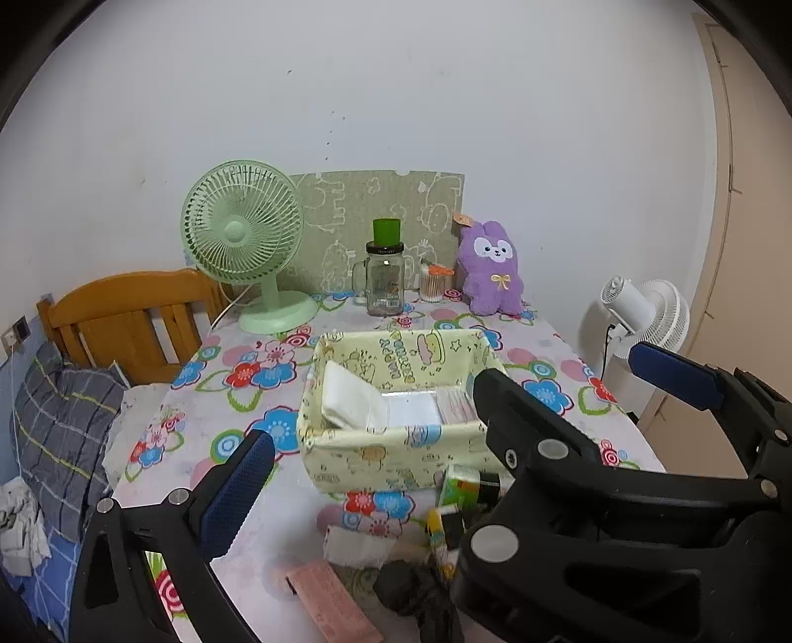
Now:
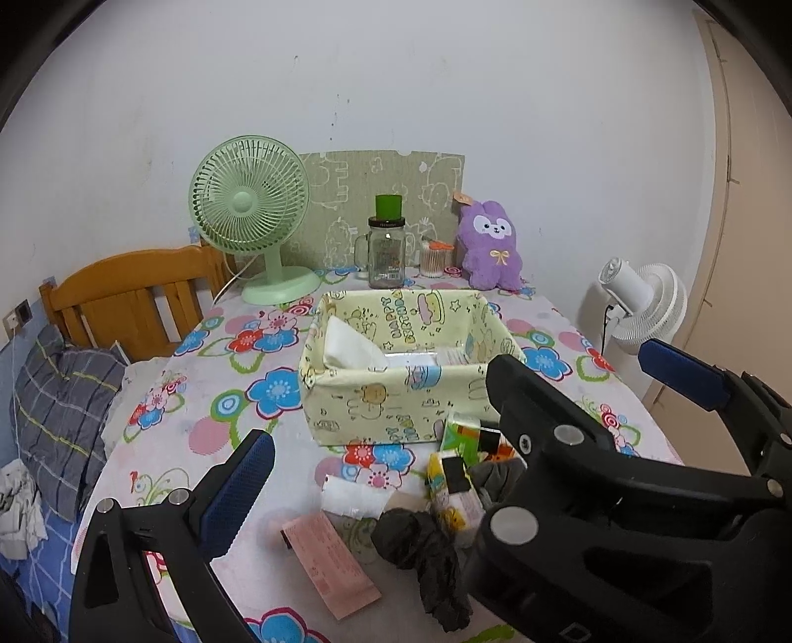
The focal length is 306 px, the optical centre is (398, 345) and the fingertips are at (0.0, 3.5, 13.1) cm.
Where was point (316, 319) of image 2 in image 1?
[313, 368]
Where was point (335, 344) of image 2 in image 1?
[333, 394]
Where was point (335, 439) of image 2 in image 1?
[336, 489]
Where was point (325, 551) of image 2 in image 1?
[329, 598]
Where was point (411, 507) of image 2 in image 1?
[411, 560]
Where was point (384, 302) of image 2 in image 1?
[383, 344]
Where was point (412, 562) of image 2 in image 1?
[412, 611]
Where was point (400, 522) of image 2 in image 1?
[401, 578]
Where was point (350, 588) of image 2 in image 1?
[354, 633]
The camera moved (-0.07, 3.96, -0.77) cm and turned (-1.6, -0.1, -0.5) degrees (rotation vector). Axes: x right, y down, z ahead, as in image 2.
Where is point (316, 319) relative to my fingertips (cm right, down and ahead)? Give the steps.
Same point in image 1: (313, 368)
Lens distortion: small
Without the rotation = (313, 368) rotated by (1.6, 0.1, 0.5) degrees = (314, 359)
Disparity in y = 359 - 319 = 40 px
Pixels from centre = 359 - 345 = 14 px
Depth = (focal length · move down - pixels from centre · move ahead) / disparity = (306 · 3.96 - 14 · (-0.77)) / 40 = (1211.76 - (-10.78)) / 40 = 1222.54 / 40 = 30.6 cm
Right of the camera ≈ -8.5 cm
Down from the camera ≈ -2.7 cm
Offset = (right, down, depth) - fingertips = (-8.5, -2.7, 30.6) - (0.0, 3.5, 13.1) = (-8.5, -6.2, 17.5) cm
Between the fingers? no
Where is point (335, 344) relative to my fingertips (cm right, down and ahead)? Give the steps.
Same point in image 1: (333, 394)
Lens distortion: small
Without the rotation = (333, 394) rotated by (1.6, 0.1, 0.5) degrees = (333, 385)
Disparity in y = 385 - 344 = 41 px
Pixels from centre = 385 - 345 = 40 px
Depth = (focal length · move down - pixels from centre · move ahead) / disparity = (306 · 3.96 - 40 · (-0.77)) / 41 = (1211.76 - (-30.8)) / 41 = 1242.56 / 41 = 30.3 cm
Right of the camera = (x - centre x) · depth / focal length = (335 - 398) · 30.3 / 306 = -6.2 cm
Down from the camera = (y - centre y) · depth / focal length = (344 - 345) · 30.3 / 306 = -0.1 cm
Offset = (right, down, depth) - fingertips = (-6.2, -0.1, 30.3) - (0.0, 3.5, 13.1) = (-6.2, -3.6, 17.2) cm
Between the fingers? no
